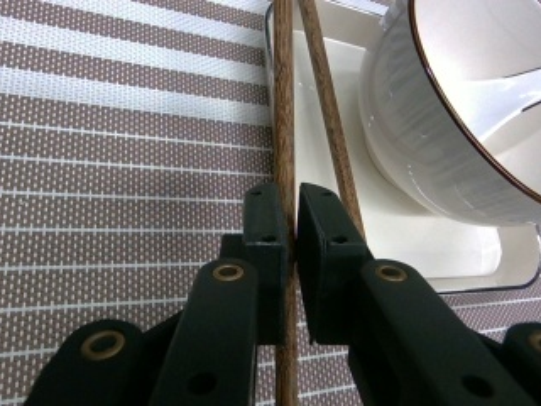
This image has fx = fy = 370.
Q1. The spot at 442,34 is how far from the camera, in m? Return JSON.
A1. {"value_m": 0.178}

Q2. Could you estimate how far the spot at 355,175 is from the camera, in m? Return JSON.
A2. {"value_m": 0.180}

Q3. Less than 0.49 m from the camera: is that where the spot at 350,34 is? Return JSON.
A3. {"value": true}

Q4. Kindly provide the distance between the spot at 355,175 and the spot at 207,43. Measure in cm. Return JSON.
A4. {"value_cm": 9.5}

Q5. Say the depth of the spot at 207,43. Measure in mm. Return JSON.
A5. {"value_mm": 171}

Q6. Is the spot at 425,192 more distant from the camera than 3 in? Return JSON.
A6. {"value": true}

